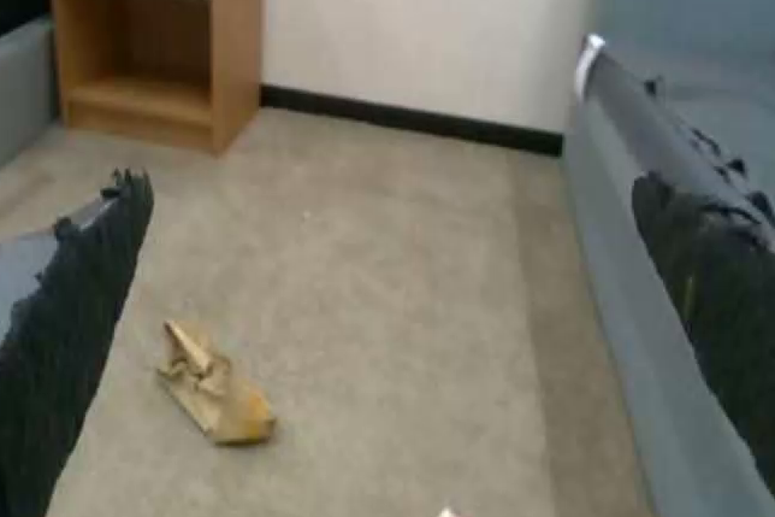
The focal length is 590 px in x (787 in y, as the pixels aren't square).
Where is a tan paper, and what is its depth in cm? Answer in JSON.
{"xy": [211, 389], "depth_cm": 71.6}
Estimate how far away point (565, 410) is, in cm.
81.8
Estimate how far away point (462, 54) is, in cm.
151.4
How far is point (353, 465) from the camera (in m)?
0.711
